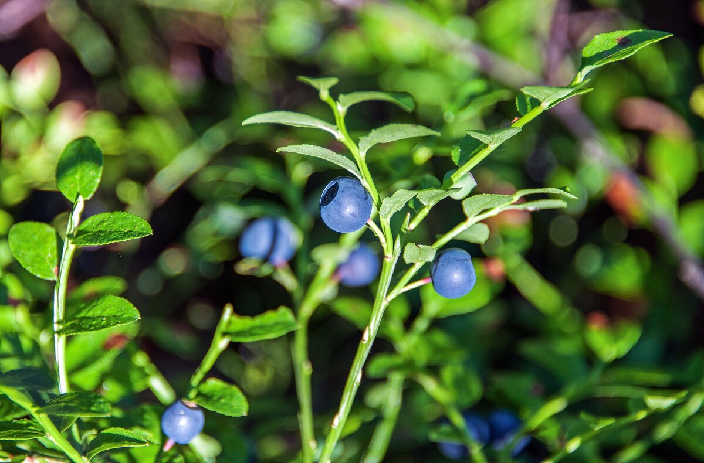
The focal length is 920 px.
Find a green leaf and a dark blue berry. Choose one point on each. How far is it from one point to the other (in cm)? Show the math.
Green leaf: at (291, 121), depth ≈ 13.3 cm
Dark blue berry: at (345, 204), depth ≈ 13.1 cm
Offset across the image ≈ 1.4 cm
Depth offset = 13.3 − 13.1 = 0.2 cm
Total distance = √(offset across the image² + depth offset²) = √(1.4² + 0.2²) = 1.4 cm
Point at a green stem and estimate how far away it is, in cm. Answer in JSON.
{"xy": [62, 293], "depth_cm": 13.7}
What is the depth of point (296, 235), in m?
0.186
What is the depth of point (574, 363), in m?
0.190
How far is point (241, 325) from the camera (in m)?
0.153
